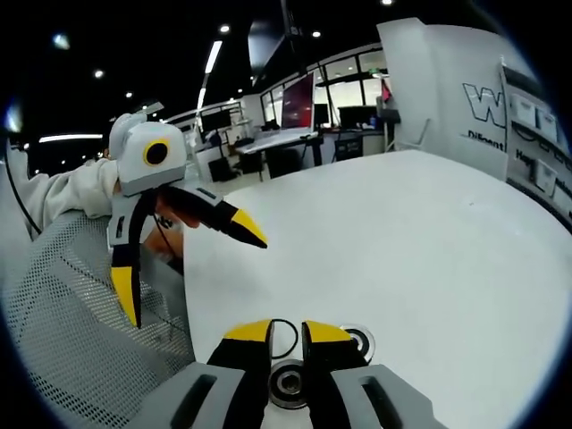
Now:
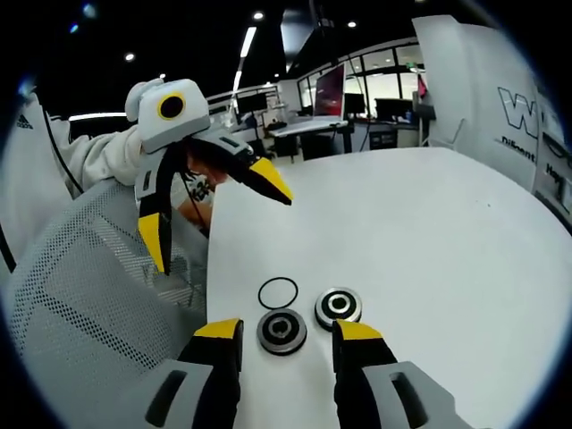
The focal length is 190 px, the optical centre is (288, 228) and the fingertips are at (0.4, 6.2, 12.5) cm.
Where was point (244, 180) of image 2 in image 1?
[222, 228]
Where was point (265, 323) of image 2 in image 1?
[273, 377]
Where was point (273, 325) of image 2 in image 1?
[282, 380]
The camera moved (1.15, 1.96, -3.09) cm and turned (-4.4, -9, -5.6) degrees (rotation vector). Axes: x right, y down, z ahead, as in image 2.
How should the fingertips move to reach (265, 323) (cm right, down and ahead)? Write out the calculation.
Match in image 1: (273, 377)
Lens distortion: too large to triangulate
Depth by eye ≈ 14.9 cm
Right of the camera ≈ -1.9 cm
Down from the camera ≈ 8.2 cm
Offset = (right, down, depth) − fingertips = (-1.9, 8.2, 14.9) − (0.4, 6.2, 12.5) = (-2.3, 2.0, 2.4) cm
Is that point where the fingertips would close? no
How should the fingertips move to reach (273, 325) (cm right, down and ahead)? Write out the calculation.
Match in image 1: (282, 380)
Lens distortion: too large to triangulate
Depth by eye ≈ 14.5 cm
Right of the camera ≈ -1.2 cm
Down from the camera ≈ 8.2 cm
Offset = (right, down, depth) − fingertips = (-1.2, 8.2, 14.5) − (0.4, 6.2, 12.5) = (-1.6, 2.0, 2.0) cm
Is that point where the fingertips would close? no
